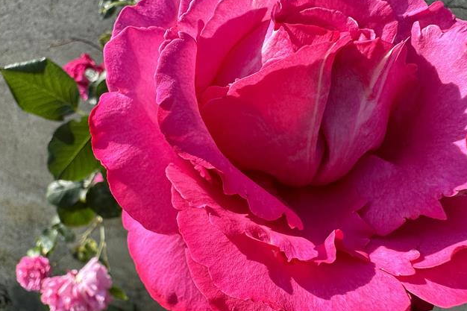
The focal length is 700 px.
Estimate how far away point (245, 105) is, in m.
0.271
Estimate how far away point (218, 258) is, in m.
0.267
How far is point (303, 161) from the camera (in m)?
0.280
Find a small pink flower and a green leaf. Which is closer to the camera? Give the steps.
Small pink flower: at (78, 293), depth ≈ 58.5 cm
Green leaf: at (42, 88), depth ≈ 49.2 cm
Comparison: 49.2 < 58.5
Answer: green leaf
